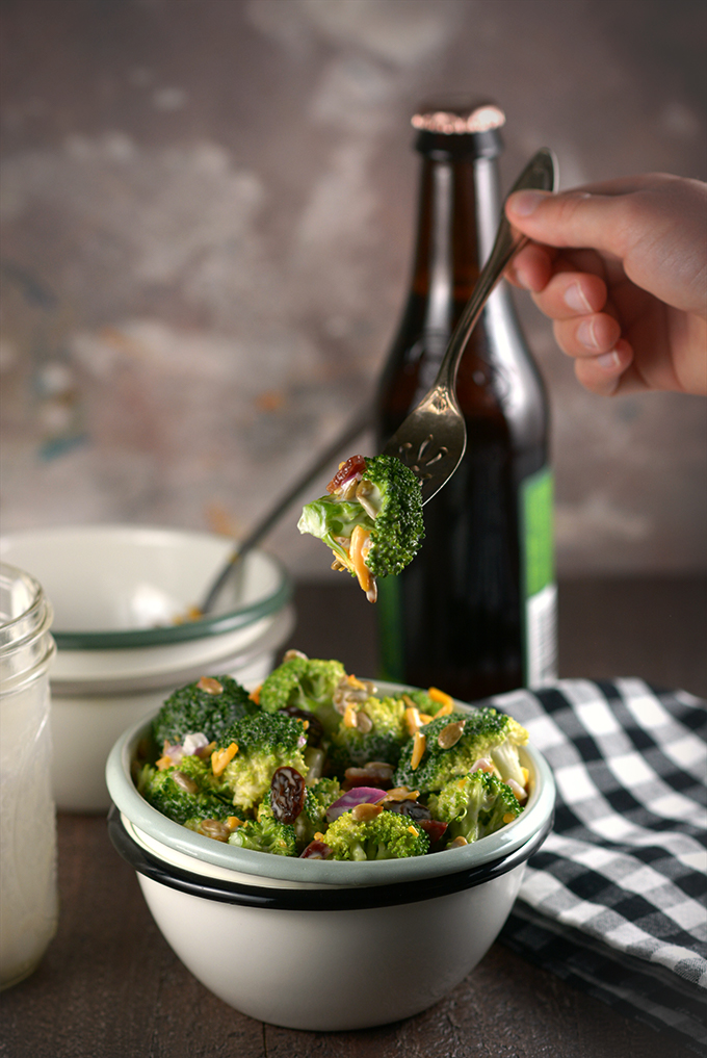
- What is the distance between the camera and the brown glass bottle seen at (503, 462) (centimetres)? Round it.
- Its depth is about 59 centimetres.
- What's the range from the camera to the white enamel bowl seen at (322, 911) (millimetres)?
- 401 millimetres from the camera.
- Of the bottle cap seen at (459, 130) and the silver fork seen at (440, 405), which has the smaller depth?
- The silver fork, it seems.
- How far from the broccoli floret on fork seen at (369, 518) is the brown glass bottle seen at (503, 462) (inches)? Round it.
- Approximately 6 inches.
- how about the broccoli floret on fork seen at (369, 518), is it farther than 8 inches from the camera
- yes
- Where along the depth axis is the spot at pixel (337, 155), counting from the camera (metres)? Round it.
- Roughly 0.75 metres from the viewpoint.
